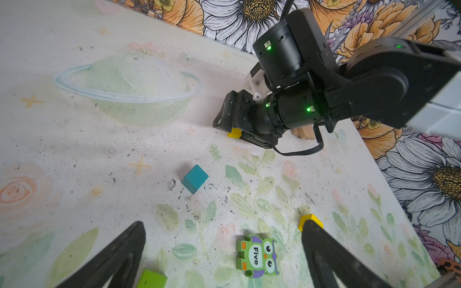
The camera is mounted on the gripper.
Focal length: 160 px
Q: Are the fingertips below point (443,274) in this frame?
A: No.
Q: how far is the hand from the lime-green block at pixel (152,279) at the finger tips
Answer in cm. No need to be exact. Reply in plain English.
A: It measures 16 centimetres.
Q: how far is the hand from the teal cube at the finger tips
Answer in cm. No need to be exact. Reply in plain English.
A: It measures 18 centimetres.
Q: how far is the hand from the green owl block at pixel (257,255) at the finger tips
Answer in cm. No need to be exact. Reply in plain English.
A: It measures 22 centimetres.
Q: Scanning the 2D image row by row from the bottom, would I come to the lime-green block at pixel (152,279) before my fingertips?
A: Yes.
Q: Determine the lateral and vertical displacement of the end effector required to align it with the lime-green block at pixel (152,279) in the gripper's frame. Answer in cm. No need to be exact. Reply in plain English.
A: It's 8 centimetres to the left and 13 centimetres down.
